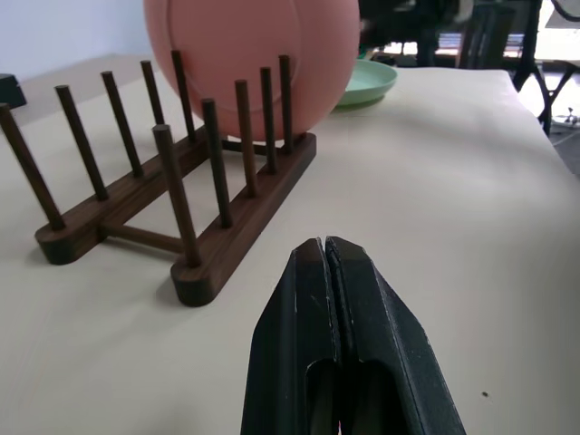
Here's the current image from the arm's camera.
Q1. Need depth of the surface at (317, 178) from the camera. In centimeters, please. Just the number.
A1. 31.2

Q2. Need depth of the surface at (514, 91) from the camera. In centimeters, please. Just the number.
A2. 52.3

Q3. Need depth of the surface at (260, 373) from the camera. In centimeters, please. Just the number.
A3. 6.1

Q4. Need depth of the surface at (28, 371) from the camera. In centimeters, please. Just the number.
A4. 16.2

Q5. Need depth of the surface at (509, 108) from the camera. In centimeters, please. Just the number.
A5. 46.0

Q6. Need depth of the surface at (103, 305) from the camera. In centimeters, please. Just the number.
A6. 19.5

